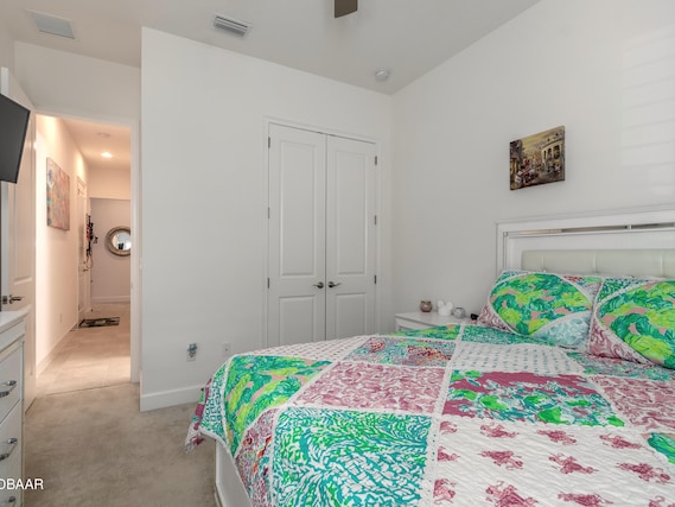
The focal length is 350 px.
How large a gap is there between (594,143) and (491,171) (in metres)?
0.72

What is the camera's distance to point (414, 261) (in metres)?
3.52

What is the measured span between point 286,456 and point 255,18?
288 cm

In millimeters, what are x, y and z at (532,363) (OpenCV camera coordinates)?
(803, 456, 1485)

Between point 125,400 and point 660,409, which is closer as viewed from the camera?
point 660,409

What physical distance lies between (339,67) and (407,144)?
3.25ft

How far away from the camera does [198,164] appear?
2.88 metres

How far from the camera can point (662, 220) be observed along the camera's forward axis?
182cm

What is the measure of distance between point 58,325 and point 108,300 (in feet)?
13.2

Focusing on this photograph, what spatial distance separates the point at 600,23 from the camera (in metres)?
2.11

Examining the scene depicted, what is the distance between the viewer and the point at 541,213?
241cm

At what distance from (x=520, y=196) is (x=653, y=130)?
31.1 inches

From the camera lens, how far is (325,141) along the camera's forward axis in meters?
3.51

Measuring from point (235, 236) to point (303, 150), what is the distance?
41.9 inches

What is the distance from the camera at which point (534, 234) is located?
2.43m

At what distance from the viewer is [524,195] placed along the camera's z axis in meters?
2.53

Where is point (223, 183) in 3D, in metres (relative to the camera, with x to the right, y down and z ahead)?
(-0.98, -0.60, 2.99)

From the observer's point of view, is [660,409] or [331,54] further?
[331,54]

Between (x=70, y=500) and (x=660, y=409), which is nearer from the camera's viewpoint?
(x=660, y=409)

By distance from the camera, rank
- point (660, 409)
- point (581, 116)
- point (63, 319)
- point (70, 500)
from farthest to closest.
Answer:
point (63, 319), point (581, 116), point (70, 500), point (660, 409)

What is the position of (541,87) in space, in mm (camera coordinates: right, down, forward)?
(1373, -1120, 2422)

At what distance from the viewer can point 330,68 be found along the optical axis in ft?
10.9

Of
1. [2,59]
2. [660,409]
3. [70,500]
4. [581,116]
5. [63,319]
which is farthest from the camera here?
[63,319]
